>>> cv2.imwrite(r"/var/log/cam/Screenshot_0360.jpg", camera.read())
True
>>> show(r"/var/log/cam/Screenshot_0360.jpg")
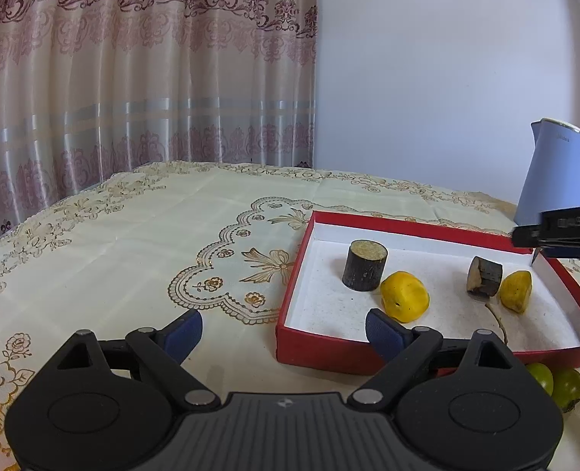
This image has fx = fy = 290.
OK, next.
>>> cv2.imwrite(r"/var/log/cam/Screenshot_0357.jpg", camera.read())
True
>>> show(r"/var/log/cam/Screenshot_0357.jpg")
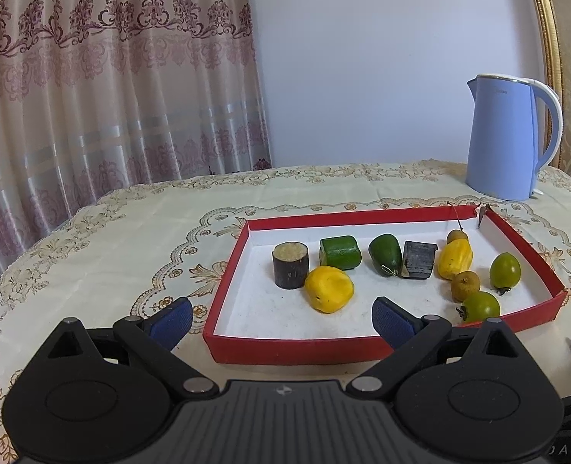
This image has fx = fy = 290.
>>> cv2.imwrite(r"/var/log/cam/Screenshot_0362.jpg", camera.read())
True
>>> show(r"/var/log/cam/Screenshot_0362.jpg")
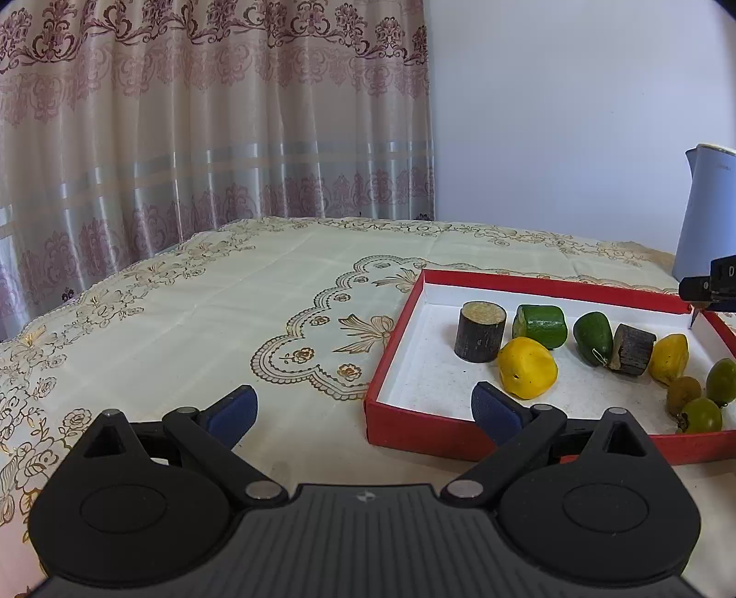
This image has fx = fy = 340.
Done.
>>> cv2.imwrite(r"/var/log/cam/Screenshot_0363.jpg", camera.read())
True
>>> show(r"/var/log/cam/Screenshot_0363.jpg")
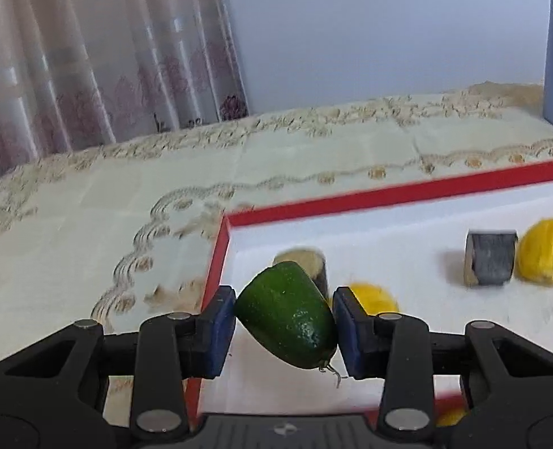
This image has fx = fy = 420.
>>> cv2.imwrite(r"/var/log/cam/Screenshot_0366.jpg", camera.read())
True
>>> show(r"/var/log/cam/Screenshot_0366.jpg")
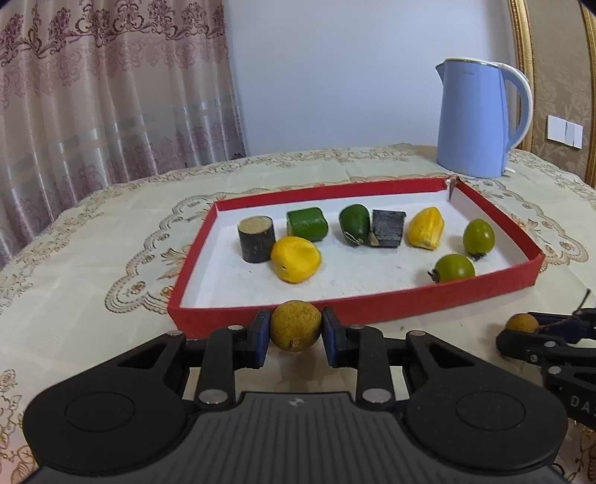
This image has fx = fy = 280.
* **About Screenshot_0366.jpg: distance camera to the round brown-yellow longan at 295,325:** 131 mm
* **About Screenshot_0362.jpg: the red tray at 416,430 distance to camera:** 165 mm
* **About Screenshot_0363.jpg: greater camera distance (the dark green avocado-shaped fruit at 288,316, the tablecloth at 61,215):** the tablecloth
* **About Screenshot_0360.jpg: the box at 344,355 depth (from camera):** 157 mm
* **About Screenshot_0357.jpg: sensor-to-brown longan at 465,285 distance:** 217 mm
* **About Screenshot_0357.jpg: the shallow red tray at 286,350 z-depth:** 185 mm
